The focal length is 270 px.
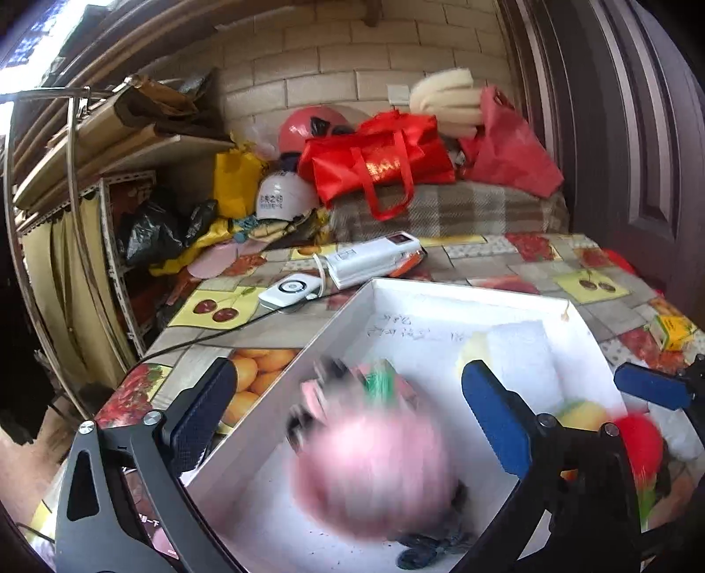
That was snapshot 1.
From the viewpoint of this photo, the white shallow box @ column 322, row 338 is 0.223 m away.
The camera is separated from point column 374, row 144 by 0.639 m.
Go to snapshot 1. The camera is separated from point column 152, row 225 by 0.701 m.
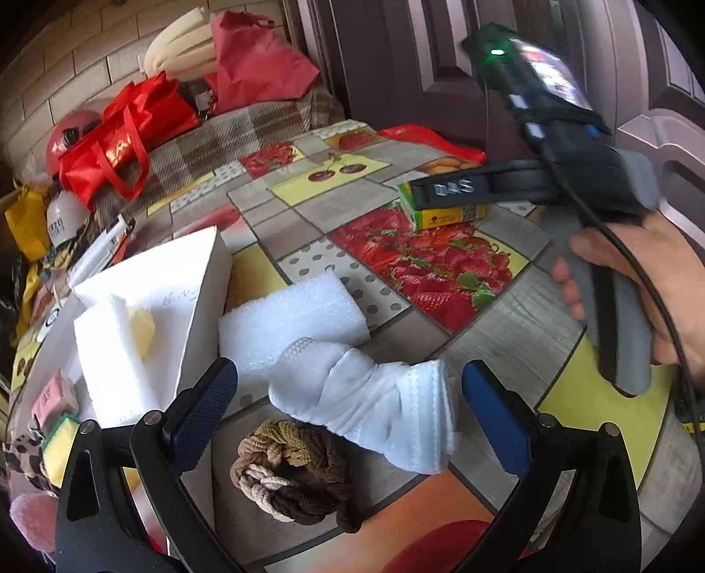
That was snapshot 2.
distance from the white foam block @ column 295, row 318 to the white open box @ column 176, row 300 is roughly 0.144 m
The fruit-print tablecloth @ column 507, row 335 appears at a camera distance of 0.144 m.
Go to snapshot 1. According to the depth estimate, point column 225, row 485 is 0.117 m from the camera.
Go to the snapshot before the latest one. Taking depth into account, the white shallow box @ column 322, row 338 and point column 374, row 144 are 0.600 m apart.
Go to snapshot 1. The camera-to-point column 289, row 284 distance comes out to 0.395 m.
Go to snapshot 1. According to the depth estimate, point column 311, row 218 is 0.790 m from the camera.
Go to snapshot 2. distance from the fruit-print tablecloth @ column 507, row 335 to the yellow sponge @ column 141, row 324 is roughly 0.264 m
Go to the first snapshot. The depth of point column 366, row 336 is 0.282 m.
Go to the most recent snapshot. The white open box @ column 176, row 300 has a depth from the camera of 0.218 m.
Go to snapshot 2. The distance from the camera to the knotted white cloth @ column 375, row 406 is 0.101 m.
